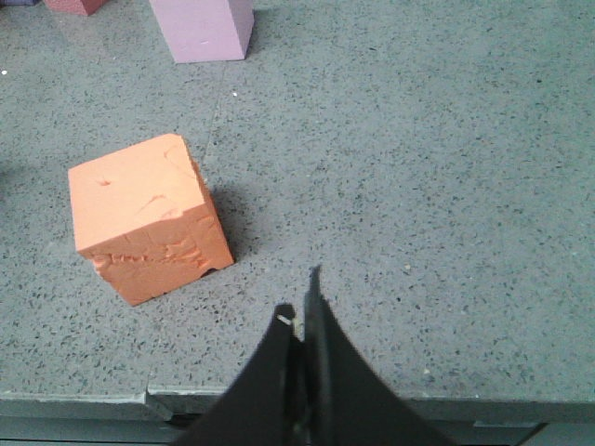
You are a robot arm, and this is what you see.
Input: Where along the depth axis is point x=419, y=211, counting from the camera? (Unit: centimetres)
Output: 27.5
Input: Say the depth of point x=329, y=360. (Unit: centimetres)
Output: 8.5
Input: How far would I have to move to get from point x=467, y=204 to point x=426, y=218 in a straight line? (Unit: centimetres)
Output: 2.6
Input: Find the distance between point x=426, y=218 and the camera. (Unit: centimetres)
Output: 27.1
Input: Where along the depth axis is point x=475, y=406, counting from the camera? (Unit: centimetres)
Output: 21.3
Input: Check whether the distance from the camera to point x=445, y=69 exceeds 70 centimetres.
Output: No.
